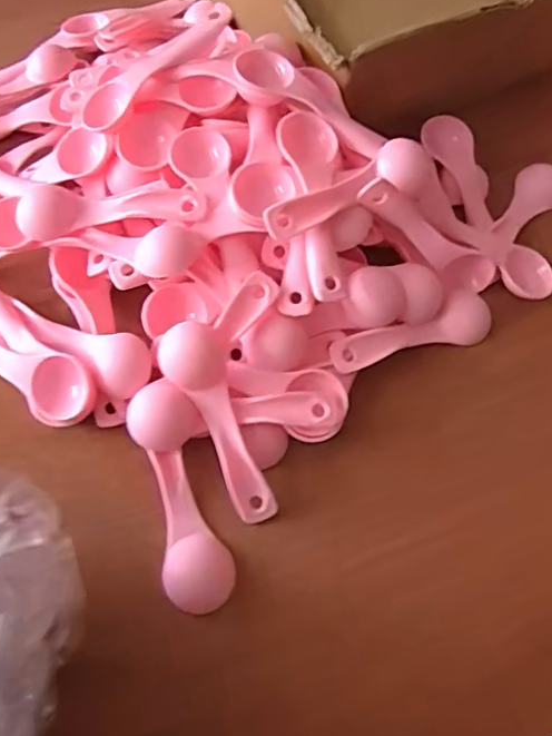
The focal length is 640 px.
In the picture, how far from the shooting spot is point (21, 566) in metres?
0.278

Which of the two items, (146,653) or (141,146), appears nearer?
(146,653)

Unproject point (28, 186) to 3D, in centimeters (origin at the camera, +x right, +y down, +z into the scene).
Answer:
(-15.4, -11.3, 38.4)

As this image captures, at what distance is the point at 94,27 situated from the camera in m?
0.465

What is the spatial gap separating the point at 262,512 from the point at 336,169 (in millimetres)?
197

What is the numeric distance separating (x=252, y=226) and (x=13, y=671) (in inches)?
9.20

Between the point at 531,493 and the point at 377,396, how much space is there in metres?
0.100

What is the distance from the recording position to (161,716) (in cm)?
32.8

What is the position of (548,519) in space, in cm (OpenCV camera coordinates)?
(15.0, 8.2, 37.3)

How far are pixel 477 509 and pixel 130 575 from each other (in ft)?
0.626

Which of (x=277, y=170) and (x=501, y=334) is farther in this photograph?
(x=501, y=334)

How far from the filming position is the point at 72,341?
0.362m

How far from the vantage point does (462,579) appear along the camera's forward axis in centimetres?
35.7

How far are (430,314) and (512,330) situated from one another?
6.0cm

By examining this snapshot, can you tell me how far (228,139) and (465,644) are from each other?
1.008 feet

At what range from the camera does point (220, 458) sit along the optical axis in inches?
13.92

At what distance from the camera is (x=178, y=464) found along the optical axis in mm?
353

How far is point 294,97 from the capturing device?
0.364m

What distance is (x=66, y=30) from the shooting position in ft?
1.512

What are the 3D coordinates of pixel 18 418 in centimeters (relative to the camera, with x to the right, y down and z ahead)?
(-14.9, 2.8, 37.0)

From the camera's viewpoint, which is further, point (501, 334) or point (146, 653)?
point (501, 334)
